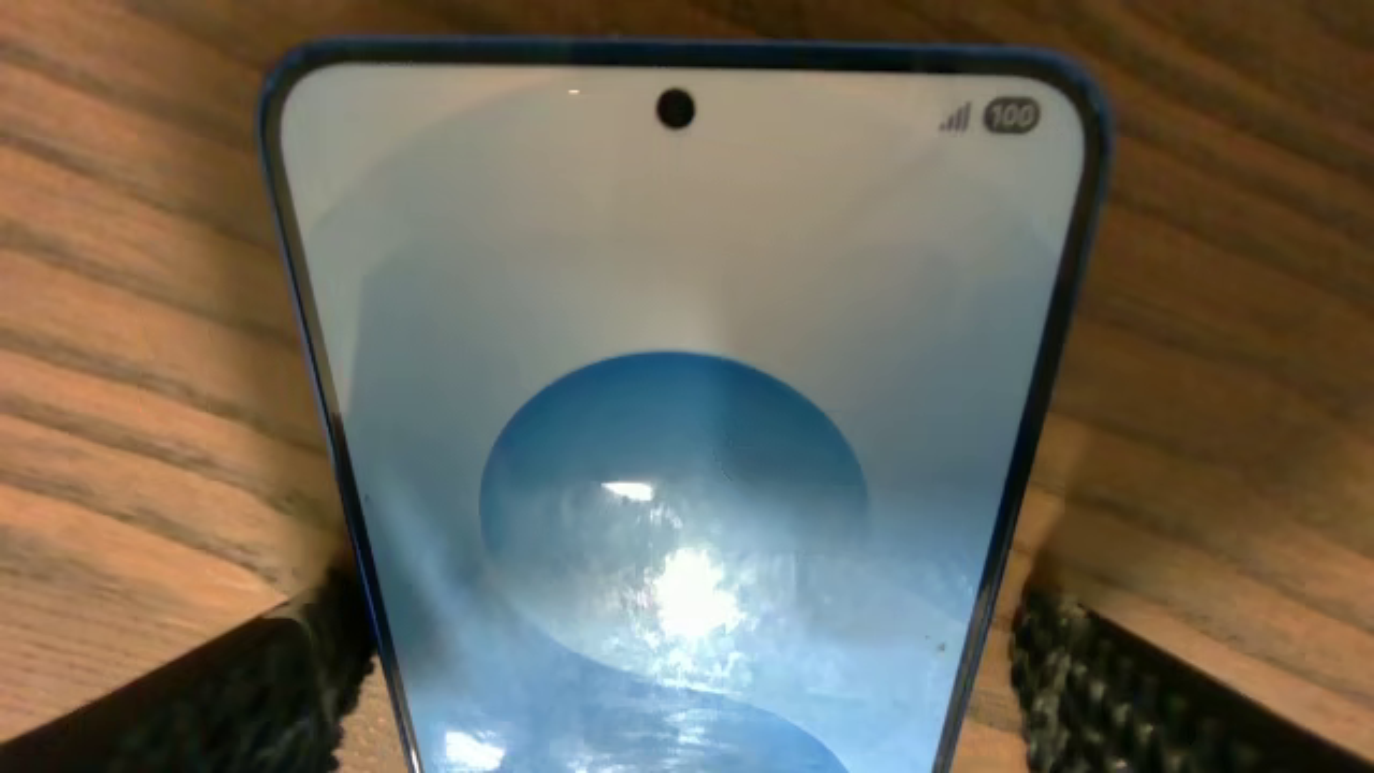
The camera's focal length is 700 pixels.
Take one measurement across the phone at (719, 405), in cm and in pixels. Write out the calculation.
True span ≈ 8.1 cm
Endpoints: (320, 405), (1046, 405)
Apparent span = 1046 - 320 = 726 px
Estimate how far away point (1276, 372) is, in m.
0.078
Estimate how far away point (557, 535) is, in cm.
8.1
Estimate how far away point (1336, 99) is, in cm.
6.6
